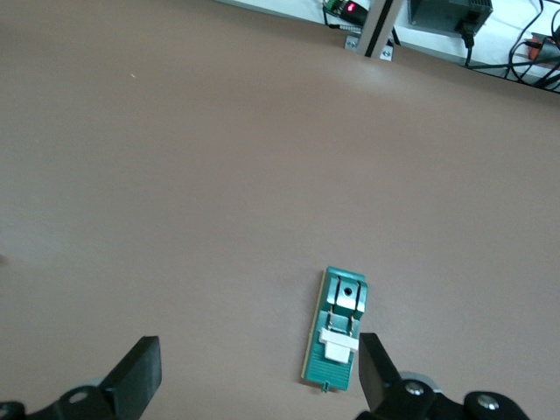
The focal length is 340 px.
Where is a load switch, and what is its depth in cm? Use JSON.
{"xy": [337, 326], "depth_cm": 33.9}
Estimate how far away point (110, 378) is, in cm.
11.5
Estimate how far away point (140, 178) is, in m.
0.417
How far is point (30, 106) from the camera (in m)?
0.441
